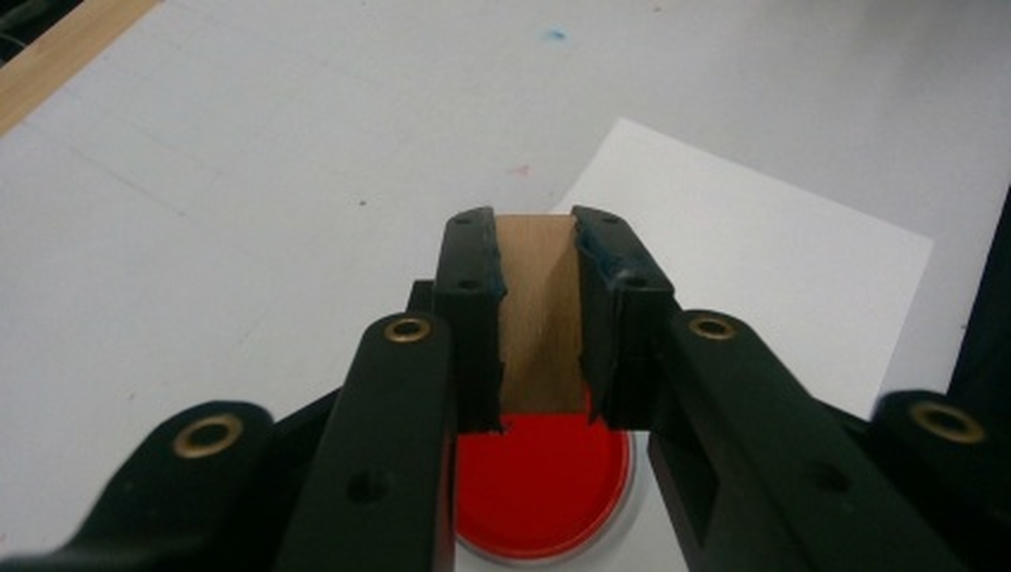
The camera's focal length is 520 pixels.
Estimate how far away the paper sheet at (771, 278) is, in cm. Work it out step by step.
Actual size ≈ 14.6 cm
Opposite edges: (566, 196), (900, 330)
Size in the image = √((900 − 566)² + (330 − 196)²) = 360 px
Distance from the camera = focal length × actual size ÷ size in the image = 520 × 14.6 ÷ 360 = 21.1 cm
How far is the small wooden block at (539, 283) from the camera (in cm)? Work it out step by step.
Actual size ≈ 3.8 cm
Opposite edges: (537, 214), (543, 410)
Size in the image = √((543 − 537)² + (410 − 214)²) = 196 px
Distance from the camera = focal length × actual size ÷ size in the image = 520 × 3.8 ÷ 196 = 10.1 cm
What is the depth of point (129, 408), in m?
0.23
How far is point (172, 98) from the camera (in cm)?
30.8
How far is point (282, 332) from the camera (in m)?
0.23
